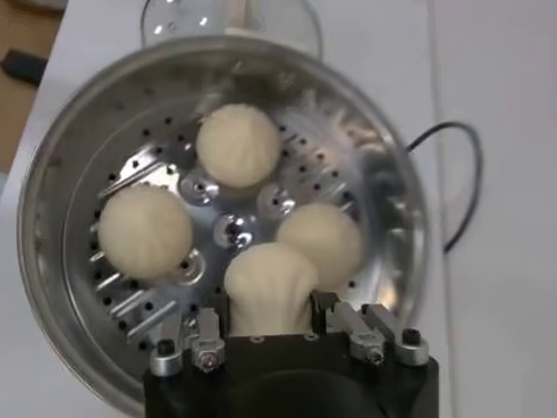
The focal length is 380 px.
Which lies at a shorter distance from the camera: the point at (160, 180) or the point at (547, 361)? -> the point at (160, 180)
